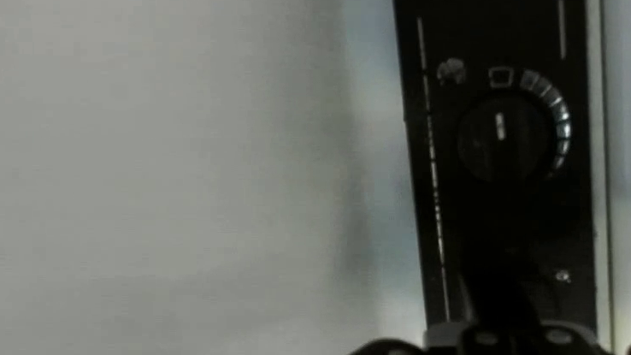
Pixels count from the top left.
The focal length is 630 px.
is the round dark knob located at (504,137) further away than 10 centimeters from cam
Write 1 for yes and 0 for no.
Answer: 1
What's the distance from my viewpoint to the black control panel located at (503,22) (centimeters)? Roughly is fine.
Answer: around 16 centimeters
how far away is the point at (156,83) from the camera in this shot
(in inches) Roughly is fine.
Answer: around 5 inches
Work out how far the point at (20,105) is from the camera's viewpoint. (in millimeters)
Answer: around 109 millimeters
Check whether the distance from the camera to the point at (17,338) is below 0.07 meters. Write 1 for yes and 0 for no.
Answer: 0
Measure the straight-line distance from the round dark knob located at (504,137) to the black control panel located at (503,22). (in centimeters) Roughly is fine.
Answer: around 3 centimeters
